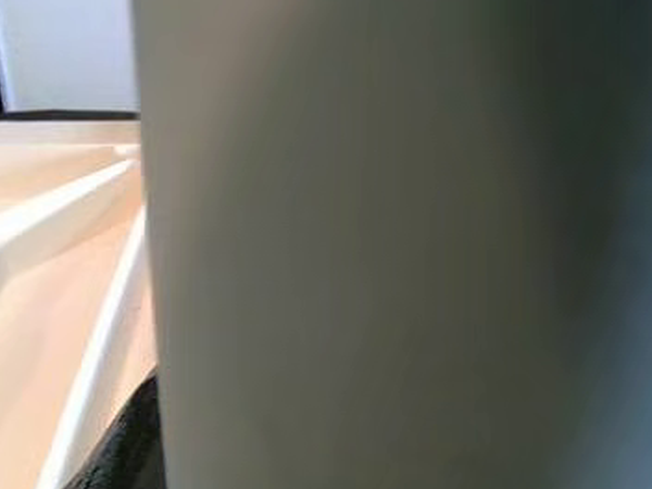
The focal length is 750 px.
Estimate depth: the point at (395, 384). 0.050 m.
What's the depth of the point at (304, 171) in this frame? 0.048 m.
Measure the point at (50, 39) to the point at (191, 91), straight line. 0.672 m.
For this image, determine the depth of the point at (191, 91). 0.049 m.
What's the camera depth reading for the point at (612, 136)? 0.044 m.
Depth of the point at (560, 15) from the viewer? 0.042 m.
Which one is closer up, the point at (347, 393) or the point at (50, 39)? The point at (347, 393).
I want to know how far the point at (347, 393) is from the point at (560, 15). 0.027 m.
